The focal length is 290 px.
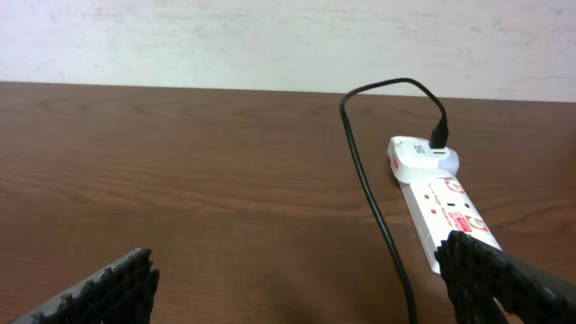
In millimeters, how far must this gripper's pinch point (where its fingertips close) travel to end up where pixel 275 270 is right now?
189

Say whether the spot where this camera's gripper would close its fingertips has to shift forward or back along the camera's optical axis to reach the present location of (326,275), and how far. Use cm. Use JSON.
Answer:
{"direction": "forward", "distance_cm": 17.2}

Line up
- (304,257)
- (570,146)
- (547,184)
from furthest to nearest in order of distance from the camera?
1. (570,146)
2. (547,184)
3. (304,257)

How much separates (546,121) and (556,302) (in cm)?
61.1

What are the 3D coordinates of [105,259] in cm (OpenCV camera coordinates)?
(-17.3, 9.6, 28.0)

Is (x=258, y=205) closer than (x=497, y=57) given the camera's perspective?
Yes

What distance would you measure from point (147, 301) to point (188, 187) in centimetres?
28.7

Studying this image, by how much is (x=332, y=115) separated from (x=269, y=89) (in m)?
0.169

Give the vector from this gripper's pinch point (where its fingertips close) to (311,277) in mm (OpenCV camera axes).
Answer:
(24, 72, 170)

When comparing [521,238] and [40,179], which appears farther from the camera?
[40,179]

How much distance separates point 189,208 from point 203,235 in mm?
47

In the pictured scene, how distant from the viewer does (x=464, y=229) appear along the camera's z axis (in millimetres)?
279

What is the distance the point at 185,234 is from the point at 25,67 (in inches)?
24.14

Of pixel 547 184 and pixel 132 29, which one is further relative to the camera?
pixel 132 29

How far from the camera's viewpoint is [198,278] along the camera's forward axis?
26.4 cm

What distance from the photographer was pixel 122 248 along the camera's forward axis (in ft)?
0.949

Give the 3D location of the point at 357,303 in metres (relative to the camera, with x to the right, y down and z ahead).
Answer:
(0.061, 0.121, 0.246)

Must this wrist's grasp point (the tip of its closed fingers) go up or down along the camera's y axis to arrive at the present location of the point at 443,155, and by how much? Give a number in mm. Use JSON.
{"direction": "up", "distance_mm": 41}

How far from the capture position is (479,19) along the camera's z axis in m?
0.505

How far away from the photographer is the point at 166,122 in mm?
498

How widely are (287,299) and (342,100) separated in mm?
366

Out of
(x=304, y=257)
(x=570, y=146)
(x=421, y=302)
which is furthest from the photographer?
(x=570, y=146)

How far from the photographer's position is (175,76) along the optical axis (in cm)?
60.3

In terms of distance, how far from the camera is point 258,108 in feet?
1.776

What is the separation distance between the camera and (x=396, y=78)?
55.7 centimetres

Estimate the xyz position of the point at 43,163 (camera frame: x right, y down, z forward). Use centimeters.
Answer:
(-33.8, 0.4, 40.4)

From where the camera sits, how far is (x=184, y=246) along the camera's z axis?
293 millimetres
